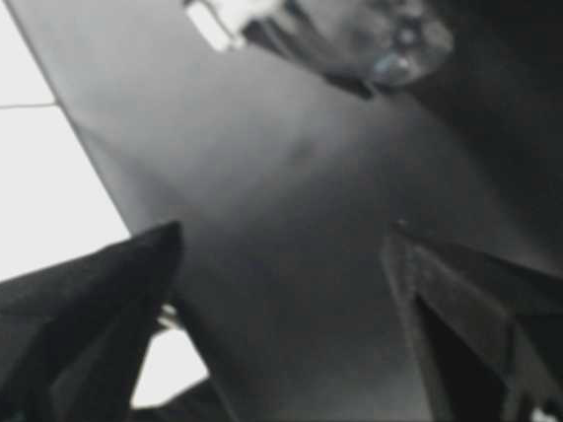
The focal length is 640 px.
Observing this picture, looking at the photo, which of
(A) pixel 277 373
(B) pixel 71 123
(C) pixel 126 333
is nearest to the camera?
(C) pixel 126 333

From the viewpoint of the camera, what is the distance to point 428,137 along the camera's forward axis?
1.300 ft

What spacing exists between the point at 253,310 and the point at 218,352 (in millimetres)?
55

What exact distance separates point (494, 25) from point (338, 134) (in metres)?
0.12

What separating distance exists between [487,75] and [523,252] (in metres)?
0.10

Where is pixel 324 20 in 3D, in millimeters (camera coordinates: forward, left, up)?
(290, -20, 86)

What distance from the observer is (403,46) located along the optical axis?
343 millimetres

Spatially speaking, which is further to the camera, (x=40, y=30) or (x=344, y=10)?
(x=40, y=30)

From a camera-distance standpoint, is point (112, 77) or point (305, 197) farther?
point (112, 77)

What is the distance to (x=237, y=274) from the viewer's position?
19.42 inches

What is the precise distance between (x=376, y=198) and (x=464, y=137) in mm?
69

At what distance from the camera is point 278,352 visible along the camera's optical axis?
1.573 ft

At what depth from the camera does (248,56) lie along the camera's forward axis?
47.1cm

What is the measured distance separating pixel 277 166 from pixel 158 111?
0.13 m

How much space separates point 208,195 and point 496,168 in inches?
8.80

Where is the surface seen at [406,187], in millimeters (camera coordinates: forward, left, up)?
(407, -79, 15)

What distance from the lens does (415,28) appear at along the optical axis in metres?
0.34

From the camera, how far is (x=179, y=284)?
0.53 m

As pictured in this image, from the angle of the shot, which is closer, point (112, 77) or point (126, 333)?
point (126, 333)

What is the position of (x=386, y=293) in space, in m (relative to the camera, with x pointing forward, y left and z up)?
(0.425, -0.069, -0.054)

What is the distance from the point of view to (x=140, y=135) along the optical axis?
541mm

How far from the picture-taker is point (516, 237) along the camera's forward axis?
0.37m

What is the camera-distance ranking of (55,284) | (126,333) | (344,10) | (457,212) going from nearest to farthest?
(55,284) < (126,333) < (344,10) < (457,212)
